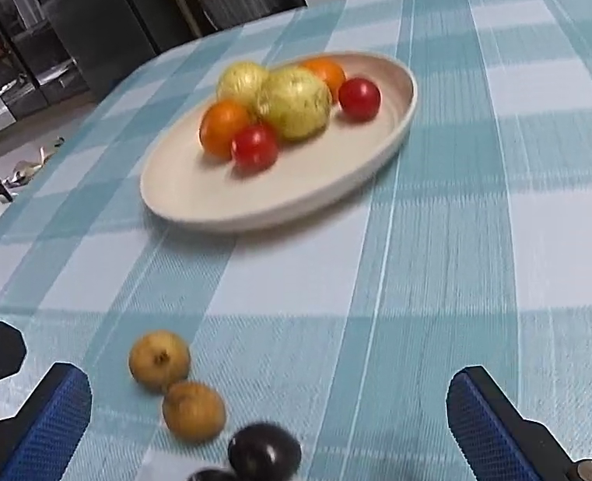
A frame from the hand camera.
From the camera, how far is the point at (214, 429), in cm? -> About 17.6 cm
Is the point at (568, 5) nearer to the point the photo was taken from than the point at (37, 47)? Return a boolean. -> True
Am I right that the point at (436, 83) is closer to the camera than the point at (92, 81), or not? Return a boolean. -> True
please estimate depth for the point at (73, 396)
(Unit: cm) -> About 10.0 cm
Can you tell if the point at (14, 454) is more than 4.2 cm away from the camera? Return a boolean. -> True
